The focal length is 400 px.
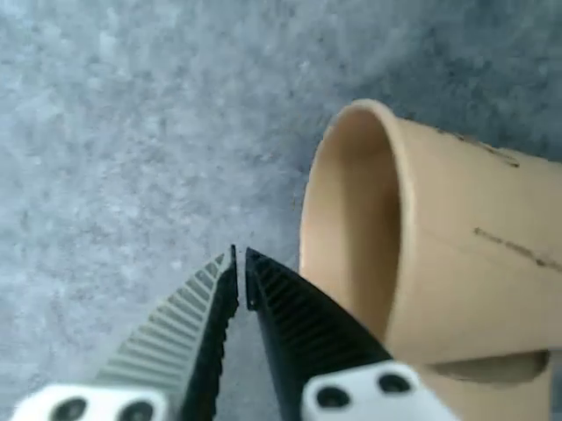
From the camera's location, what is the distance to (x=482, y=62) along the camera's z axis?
12.5 cm

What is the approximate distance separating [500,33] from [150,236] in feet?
0.45

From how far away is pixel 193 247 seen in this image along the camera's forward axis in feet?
0.50

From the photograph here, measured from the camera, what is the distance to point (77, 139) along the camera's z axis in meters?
0.14

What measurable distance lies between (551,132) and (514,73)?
26mm

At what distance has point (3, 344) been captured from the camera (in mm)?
173

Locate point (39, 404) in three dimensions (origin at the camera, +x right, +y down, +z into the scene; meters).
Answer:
(-0.043, 0.034, 0.070)

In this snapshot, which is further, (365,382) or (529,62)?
(529,62)

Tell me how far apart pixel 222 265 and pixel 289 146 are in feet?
0.15

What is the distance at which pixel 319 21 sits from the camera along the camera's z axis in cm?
11.9

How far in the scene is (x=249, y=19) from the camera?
120 mm

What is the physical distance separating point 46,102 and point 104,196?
3.6 cm

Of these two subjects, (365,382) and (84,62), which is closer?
(365,382)

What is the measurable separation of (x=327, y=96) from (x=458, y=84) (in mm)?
42

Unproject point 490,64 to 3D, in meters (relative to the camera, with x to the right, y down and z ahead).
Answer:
(0.066, -0.047, 0.125)

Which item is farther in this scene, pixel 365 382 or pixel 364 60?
pixel 364 60

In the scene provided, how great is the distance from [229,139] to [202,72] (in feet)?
0.07

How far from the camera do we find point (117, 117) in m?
0.13

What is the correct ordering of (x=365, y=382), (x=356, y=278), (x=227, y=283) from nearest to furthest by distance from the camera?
(x=365, y=382)
(x=227, y=283)
(x=356, y=278)

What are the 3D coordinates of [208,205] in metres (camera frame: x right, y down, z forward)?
(-0.026, -0.003, 0.145)

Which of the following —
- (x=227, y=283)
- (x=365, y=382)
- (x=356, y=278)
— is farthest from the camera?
(x=356, y=278)

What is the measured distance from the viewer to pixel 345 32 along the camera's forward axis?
121 mm

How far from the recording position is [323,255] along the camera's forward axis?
0.486 ft
